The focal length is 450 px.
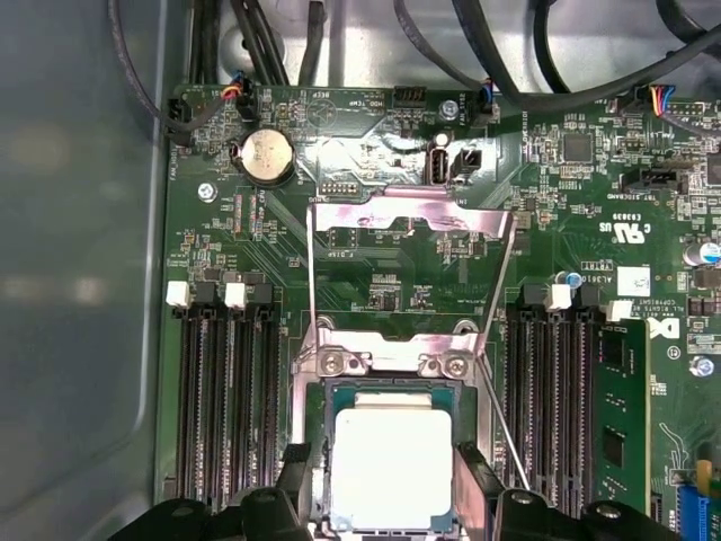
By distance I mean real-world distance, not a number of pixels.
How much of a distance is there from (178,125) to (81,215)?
5.3cm

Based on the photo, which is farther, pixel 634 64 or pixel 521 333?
pixel 634 64

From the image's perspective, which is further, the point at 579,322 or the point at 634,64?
the point at 634,64

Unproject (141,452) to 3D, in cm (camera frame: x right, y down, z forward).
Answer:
(-8.0, 6.6, 16.4)

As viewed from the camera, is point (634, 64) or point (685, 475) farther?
point (634, 64)

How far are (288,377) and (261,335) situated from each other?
0.75 inches

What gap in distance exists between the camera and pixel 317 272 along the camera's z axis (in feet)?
0.57

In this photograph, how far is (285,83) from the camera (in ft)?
0.62

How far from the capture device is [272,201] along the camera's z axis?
0.18 m

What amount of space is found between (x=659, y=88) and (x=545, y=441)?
13.6 centimetres

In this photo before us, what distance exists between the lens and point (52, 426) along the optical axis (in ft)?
0.38

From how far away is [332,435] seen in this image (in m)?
0.17

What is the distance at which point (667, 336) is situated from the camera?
0.17 metres

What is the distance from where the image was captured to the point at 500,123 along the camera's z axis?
7.01 inches

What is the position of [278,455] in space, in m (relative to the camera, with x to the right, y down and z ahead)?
(-0.030, 0.069, 0.170)

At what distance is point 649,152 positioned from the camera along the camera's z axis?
0.18 meters

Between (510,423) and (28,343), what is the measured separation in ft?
0.51

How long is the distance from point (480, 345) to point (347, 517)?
80mm

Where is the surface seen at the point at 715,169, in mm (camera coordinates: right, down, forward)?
(143, -42, 177)

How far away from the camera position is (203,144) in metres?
0.18

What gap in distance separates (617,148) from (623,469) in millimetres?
121
